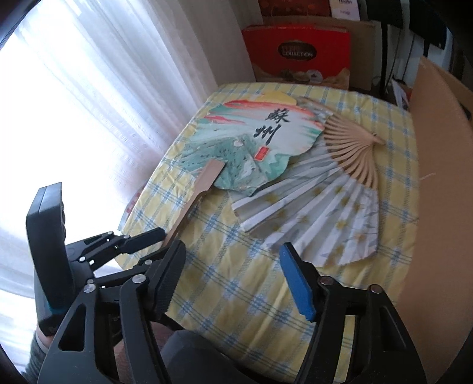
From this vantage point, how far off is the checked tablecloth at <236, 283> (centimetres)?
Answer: 16.1
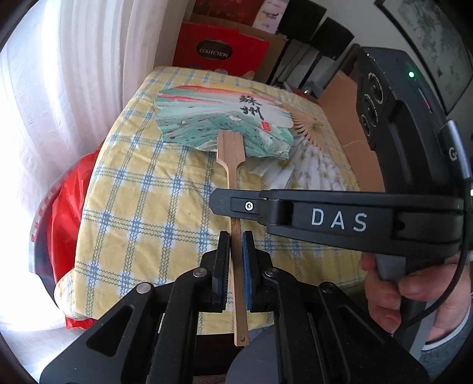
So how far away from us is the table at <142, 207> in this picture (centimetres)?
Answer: 14.4
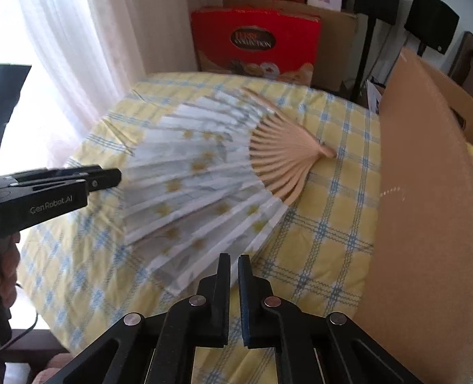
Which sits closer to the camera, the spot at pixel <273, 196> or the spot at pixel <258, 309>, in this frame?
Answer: spot at pixel <258, 309>
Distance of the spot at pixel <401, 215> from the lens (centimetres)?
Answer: 12.1
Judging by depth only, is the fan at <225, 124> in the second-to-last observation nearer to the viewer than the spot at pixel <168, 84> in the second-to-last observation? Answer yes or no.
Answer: yes
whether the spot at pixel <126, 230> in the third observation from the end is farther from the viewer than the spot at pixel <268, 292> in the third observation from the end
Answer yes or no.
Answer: yes
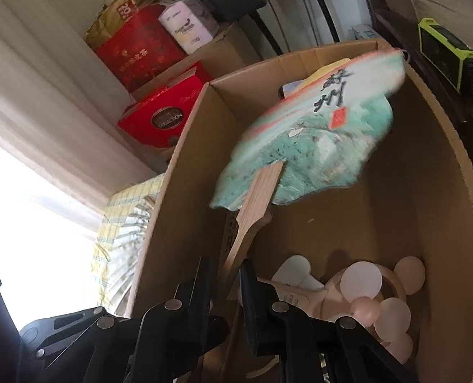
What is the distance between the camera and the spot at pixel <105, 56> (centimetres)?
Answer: 51.2
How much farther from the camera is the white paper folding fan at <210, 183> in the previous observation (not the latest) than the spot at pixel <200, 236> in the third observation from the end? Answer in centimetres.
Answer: 3.0
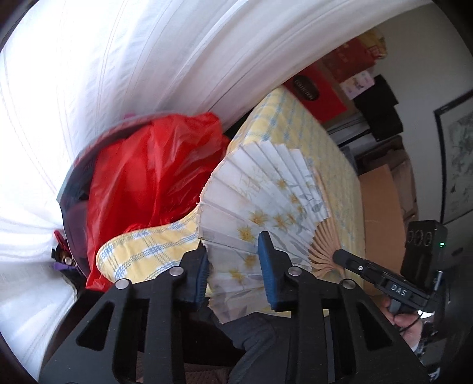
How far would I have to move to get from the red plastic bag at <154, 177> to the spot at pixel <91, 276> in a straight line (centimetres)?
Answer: 15.8
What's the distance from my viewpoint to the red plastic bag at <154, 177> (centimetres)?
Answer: 23.6
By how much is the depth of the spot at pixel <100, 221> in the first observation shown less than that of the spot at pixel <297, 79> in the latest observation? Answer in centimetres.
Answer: 10.8
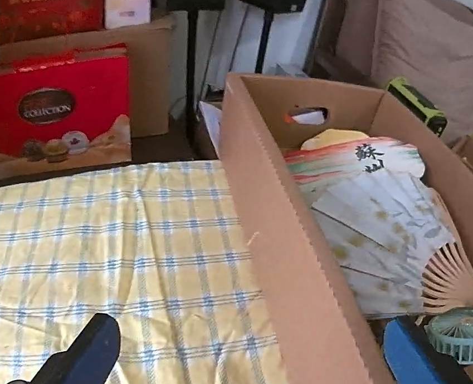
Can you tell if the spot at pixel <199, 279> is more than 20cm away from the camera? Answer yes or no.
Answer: yes
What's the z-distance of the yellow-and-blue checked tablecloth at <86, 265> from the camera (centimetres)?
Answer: 29.2
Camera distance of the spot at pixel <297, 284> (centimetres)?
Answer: 22.9
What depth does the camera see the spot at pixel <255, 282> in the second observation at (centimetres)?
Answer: 7.5
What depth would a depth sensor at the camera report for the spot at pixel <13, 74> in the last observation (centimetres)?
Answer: 49.2
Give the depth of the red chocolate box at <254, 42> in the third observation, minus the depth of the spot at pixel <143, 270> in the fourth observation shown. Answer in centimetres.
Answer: 28.1
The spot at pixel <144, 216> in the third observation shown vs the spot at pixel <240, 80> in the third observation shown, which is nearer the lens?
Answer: spot at pixel <144, 216> in the third observation shown
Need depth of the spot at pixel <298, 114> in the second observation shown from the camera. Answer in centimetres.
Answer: 29.0
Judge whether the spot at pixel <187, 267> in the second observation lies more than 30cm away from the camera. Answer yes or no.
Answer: no
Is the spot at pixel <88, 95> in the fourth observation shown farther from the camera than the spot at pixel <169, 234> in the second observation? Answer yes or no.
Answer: yes
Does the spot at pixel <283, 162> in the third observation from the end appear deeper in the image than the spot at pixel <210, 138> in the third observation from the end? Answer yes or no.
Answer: no
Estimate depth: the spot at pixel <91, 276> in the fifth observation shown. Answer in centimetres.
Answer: 14.4
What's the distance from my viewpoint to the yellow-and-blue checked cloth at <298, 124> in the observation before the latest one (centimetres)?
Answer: 29.2
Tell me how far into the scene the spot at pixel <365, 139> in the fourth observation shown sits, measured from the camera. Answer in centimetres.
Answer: 9.4
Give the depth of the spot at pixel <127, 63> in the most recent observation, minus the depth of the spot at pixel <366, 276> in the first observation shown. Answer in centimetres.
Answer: 44.5
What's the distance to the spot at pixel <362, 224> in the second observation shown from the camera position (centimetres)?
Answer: 4.4
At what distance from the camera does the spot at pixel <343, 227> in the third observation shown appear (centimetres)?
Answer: 16.3
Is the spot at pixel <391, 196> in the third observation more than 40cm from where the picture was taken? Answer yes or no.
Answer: no
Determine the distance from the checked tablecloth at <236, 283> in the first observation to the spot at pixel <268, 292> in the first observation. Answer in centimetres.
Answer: 3.2
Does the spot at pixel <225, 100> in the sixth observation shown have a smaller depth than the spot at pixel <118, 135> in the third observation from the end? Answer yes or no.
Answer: yes
